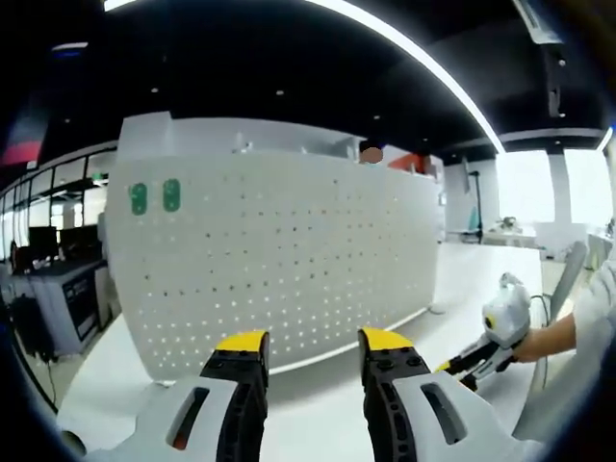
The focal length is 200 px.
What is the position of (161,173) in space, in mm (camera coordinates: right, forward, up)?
(-205, 216, 85)

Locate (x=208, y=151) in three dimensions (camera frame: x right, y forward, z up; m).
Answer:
(-1.341, 2.278, 1.096)

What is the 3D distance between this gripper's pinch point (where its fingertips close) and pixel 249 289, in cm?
18.4

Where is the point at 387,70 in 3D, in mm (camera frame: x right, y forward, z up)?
(928, 1746, 1993)

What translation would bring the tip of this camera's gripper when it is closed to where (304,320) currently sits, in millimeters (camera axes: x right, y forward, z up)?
(-8, 202, -95)

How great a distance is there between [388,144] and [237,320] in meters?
4.236

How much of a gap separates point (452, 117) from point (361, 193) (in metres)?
3.915

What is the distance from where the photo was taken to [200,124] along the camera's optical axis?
2.169 m

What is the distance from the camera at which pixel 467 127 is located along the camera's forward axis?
281.5 centimetres

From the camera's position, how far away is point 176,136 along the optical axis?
2.036m

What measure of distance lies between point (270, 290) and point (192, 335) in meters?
0.148

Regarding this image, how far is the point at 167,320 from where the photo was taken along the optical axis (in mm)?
228

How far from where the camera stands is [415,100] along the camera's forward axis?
2279mm

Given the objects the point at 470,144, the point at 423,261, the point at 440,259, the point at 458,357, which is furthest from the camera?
the point at 470,144

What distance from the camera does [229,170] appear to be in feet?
0.855

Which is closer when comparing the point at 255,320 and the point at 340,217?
the point at 255,320

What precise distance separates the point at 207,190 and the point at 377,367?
274mm

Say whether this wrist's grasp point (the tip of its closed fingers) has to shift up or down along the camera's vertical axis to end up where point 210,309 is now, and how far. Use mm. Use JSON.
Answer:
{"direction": "down", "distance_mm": 57}

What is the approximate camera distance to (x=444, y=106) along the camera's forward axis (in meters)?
2.314

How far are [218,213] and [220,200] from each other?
0.018 meters

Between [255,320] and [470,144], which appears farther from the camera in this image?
[470,144]

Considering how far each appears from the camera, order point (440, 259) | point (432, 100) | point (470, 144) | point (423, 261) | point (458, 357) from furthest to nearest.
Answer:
point (470, 144) > point (432, 100) > point (440, 259) > point (423, 261) > point (458, 357)

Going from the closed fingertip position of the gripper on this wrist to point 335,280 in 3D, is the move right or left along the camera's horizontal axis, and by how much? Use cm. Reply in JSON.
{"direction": "right", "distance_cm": 4.5}

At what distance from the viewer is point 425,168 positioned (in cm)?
414.8

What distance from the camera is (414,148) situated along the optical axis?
12.628 feet

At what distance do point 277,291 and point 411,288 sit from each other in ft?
1.106

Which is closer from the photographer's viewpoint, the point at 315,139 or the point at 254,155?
the point at 254,155
